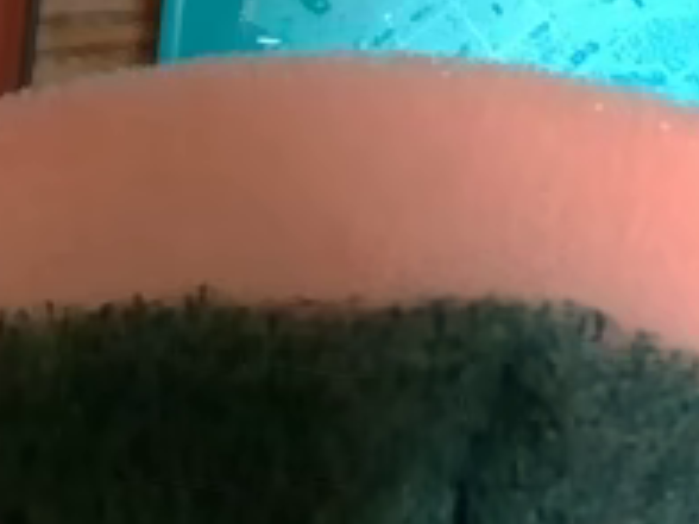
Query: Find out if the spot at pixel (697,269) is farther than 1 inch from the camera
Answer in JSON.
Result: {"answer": true}
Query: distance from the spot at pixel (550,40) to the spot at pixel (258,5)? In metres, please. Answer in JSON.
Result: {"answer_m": 0.057}
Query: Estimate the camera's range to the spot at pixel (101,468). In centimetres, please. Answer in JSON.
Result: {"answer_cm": 6.2}
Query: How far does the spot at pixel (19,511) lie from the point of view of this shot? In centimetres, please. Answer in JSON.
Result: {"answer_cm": 6.5}
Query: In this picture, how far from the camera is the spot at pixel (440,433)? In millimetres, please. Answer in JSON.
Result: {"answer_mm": 59}
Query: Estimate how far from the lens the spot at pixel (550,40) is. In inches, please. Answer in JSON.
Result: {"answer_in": 8.9}
